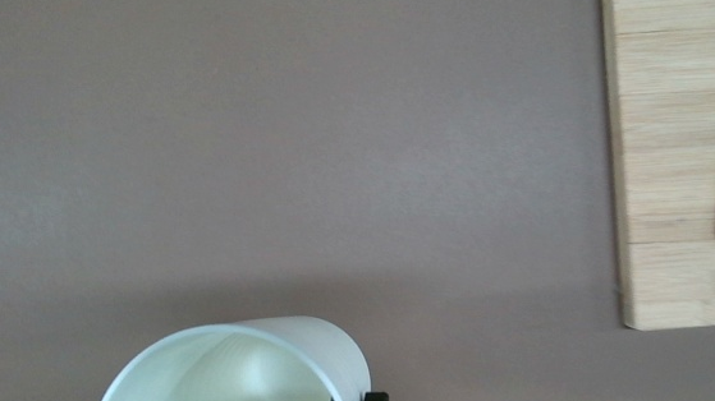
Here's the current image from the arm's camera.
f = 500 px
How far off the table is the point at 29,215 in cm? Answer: 0.0 cm.
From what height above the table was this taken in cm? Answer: 32.1 cm.
